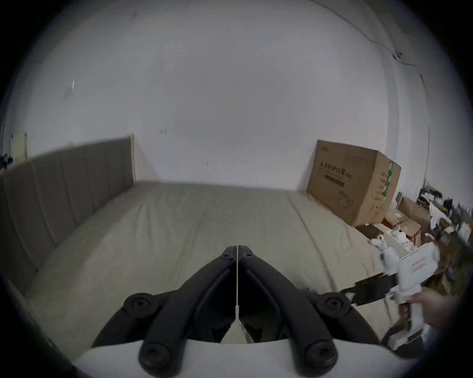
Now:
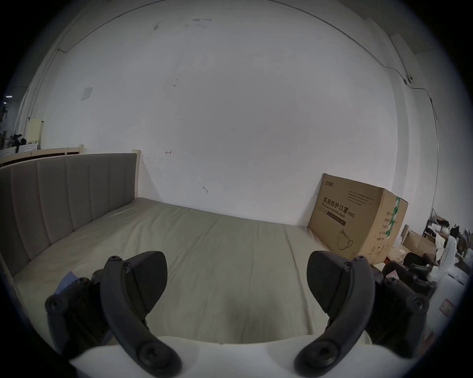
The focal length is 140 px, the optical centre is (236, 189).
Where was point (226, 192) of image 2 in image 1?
[226, 163]
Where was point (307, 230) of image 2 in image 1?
[307, 194]
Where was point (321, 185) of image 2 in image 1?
[317, 151]
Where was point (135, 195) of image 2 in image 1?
[133, 179]
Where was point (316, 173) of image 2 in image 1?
[311, 140]
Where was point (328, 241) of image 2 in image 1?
[329, 203]
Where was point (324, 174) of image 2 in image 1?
[318, 141]
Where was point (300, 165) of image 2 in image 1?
[295, 132]
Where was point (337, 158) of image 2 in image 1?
[330, 125]
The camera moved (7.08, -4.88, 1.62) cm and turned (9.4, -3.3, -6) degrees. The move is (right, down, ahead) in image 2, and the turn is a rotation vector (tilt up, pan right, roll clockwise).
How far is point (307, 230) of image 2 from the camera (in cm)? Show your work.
In image 1: (307, 194)
Lens distortion: too large to triangulate
Depth ≈ 104.2 cm
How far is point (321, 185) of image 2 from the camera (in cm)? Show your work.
In image 1: (317, 151)
Lens distortion: too large to triangulate
Depth ≈ 106.7 cm
